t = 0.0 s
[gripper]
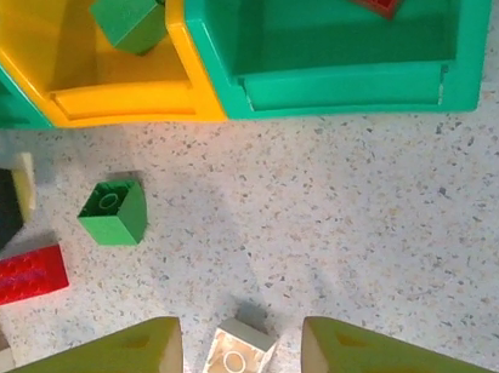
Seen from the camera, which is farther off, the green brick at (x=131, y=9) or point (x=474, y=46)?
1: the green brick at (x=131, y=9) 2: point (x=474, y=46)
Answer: 1
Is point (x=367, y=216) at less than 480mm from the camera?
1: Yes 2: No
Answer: 1
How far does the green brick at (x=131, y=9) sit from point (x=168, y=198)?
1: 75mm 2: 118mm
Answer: 2
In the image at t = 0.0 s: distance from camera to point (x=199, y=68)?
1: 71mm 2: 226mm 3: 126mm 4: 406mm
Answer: 2
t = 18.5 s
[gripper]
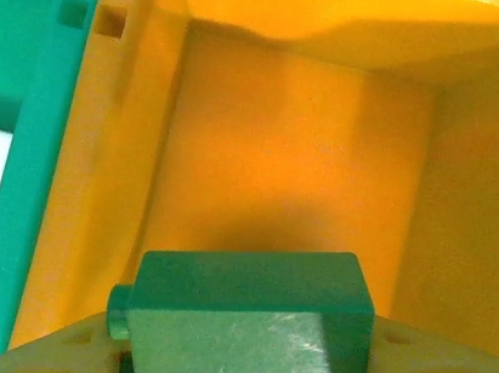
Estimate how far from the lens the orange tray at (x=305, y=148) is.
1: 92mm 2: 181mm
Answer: 2
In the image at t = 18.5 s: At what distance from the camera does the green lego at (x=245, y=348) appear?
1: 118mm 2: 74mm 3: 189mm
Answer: 2
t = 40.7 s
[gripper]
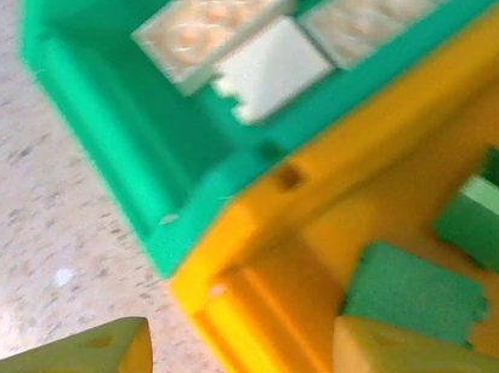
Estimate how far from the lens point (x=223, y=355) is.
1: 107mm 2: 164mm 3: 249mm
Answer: 2
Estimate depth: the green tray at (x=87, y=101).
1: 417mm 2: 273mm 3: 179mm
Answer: 3
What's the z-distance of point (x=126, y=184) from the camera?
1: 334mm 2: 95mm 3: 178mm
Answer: 3
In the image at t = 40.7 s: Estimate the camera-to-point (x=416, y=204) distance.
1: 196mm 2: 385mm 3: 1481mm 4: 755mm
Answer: 1
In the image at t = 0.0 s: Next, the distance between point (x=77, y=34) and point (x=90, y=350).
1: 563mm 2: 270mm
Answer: 2
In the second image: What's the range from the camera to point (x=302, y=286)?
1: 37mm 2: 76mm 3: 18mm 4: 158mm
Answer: 2
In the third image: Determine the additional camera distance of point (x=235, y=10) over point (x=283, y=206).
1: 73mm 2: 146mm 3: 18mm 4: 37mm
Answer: 1
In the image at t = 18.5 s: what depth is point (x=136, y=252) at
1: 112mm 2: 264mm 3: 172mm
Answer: 3
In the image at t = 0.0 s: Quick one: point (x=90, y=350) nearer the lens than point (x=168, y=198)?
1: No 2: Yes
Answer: 2
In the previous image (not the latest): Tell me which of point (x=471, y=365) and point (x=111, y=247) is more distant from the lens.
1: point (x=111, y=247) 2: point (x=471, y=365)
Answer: 1
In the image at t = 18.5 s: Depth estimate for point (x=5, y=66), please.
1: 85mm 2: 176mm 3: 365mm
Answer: 2
